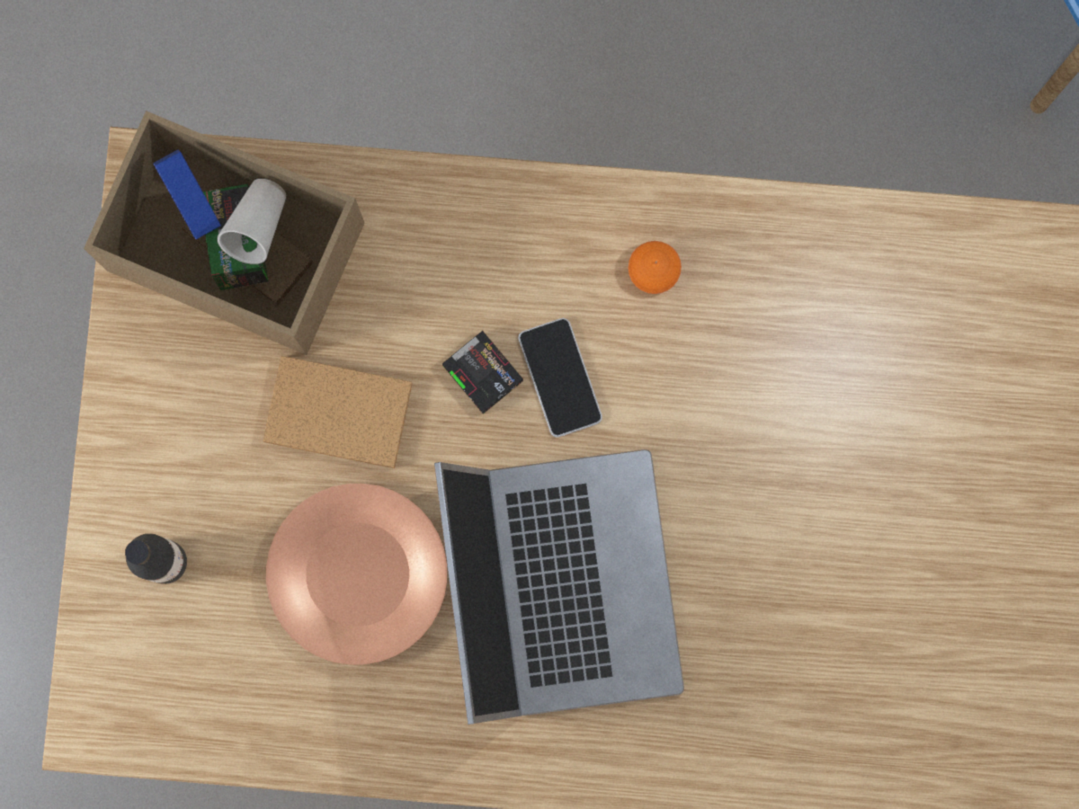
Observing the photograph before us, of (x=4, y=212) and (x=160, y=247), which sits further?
(x=4, y=212)

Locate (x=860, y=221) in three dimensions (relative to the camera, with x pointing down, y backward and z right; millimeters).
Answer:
(-252, -3341, 443)

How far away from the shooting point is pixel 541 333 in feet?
10.876

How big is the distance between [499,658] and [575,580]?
159mm

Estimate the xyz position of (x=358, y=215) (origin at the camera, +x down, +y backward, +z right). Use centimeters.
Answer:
(-25.4, -325.8, -24.3)

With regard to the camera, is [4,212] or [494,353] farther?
[4,212]

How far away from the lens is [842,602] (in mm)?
3279

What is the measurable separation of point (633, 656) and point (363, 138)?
3.805 feet

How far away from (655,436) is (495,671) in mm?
397

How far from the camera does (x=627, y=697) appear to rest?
3.253 m

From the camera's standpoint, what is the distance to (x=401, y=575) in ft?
10.764

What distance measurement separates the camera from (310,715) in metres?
3.263

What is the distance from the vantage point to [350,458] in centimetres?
328.8

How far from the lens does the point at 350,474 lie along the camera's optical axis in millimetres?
3301

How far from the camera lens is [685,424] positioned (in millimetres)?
3308

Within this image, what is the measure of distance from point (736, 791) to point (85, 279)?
144.4 centimetres

